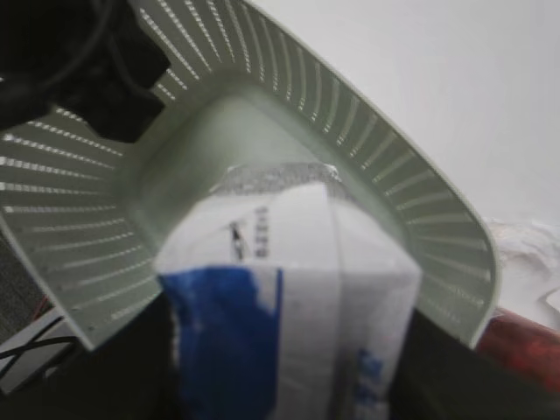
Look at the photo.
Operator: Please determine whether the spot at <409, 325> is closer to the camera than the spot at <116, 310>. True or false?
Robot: True.
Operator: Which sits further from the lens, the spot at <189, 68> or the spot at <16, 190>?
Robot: The spot at <189, 68>.
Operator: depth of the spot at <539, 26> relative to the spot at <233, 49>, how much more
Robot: 3.4 inches.
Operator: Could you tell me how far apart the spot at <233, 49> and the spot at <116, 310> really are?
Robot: 5.9 inches.
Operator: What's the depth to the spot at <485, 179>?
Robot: 12.2 inches.
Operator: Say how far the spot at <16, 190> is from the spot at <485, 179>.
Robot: 11.5 inches.
